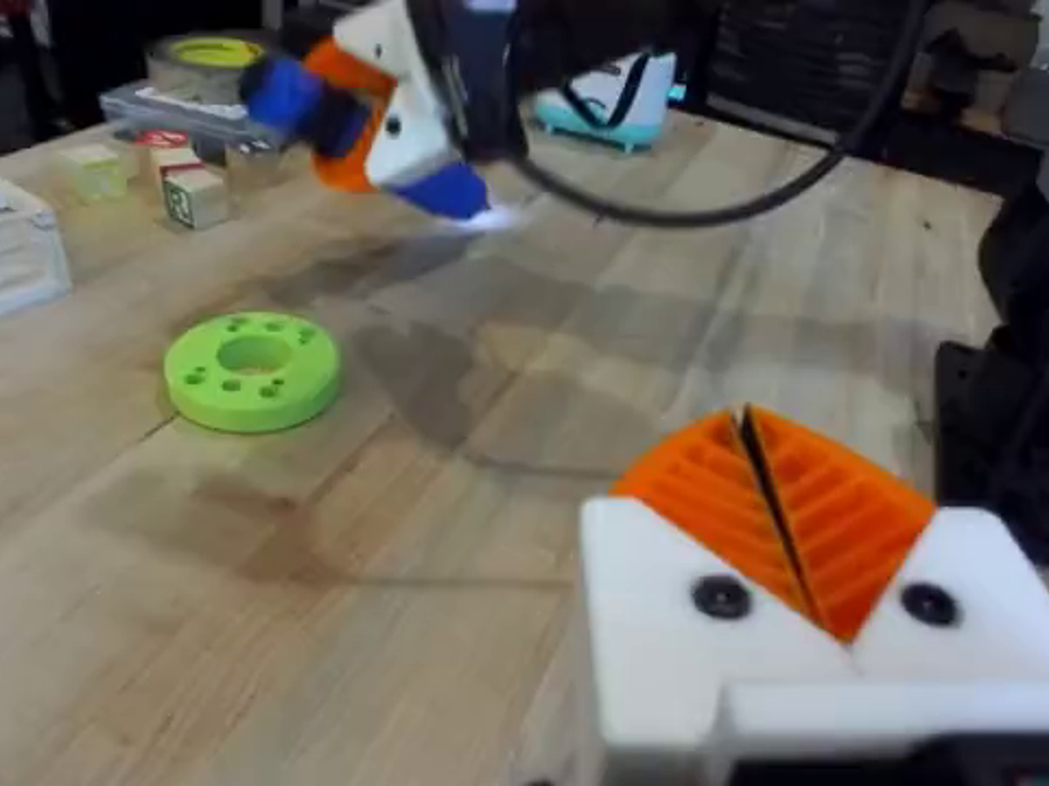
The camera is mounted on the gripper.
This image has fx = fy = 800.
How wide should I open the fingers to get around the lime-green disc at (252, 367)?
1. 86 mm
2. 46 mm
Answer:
1.
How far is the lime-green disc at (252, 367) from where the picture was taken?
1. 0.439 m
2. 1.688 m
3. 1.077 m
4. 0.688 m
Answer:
1.
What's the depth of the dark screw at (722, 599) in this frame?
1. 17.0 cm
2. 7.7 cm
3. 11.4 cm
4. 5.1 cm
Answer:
3.
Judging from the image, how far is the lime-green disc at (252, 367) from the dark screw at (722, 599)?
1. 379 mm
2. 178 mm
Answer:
1.
